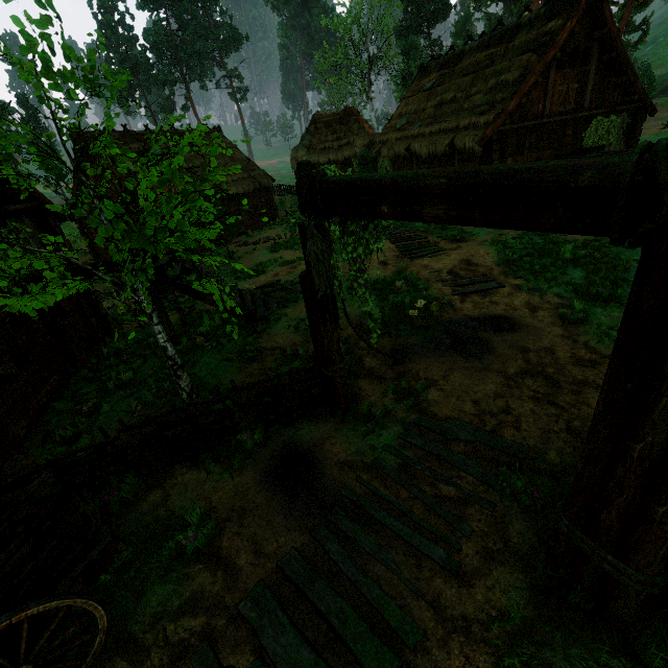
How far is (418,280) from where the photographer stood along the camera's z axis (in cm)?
967

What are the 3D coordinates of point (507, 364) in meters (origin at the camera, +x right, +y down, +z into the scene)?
(3.16, 0.56, 6.07)

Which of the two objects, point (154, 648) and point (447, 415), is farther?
point (447, 415)

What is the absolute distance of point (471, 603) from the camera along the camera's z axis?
3104 millimetres

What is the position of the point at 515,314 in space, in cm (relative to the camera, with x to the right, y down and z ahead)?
(407, -43, 750)

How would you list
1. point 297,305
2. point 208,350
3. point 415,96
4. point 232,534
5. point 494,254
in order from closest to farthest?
point 232,534, point 208,350, point 297,305, point 494,254, point 415,96

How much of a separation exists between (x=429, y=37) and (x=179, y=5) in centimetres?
4435

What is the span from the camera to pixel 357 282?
167 inches

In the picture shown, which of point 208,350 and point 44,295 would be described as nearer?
point 44,295

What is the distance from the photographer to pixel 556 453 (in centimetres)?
437

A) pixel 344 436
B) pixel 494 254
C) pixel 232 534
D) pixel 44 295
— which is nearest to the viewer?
pixel 44 295

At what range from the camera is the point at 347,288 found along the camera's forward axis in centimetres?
1041

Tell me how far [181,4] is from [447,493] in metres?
83.9

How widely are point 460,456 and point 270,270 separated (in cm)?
1142

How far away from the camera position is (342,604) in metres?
3.21

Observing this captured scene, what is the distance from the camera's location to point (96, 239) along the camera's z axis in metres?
3.32

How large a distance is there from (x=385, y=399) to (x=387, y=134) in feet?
73.1

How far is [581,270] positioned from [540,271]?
1001 millimetres

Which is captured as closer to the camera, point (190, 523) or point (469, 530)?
point (469, 530)

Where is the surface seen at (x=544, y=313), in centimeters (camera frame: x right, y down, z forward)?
(463, -45, 735)

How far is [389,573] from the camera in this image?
3.42 metres

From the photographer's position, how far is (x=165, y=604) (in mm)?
3410

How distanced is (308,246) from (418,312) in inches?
149
